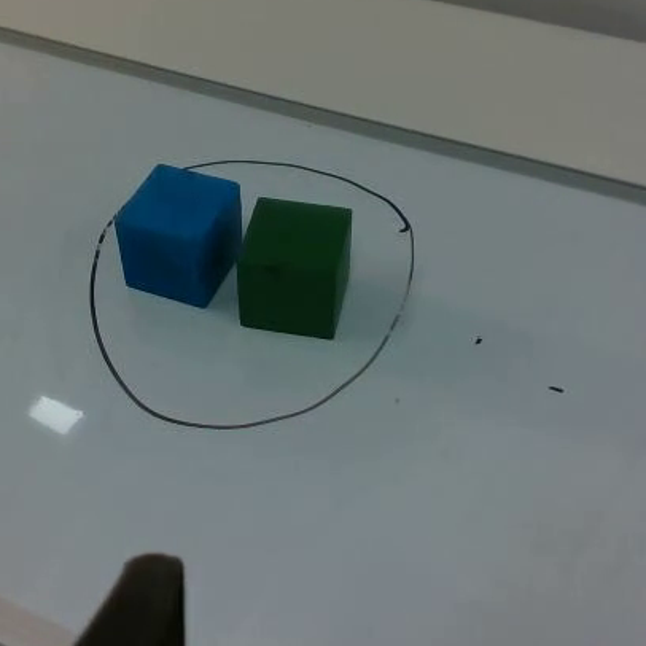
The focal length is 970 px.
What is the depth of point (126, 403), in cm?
48.3
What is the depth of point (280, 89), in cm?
66.1
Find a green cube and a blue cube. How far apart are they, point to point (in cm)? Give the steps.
Green cube: at (295, 266), depth ≈ 46.8 cm
Blue cube: at (177, 236), depth ≈ 48.7 cm
Gap in the image plane ≈ 6.0 cm
Depth gap = 48.7 − 46.8 = 1.9 cm
Distance = √(gap in the image plane² + depth gap²) = √(6.0² + 1.9²) = 6.3 cm
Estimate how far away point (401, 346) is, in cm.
49.8
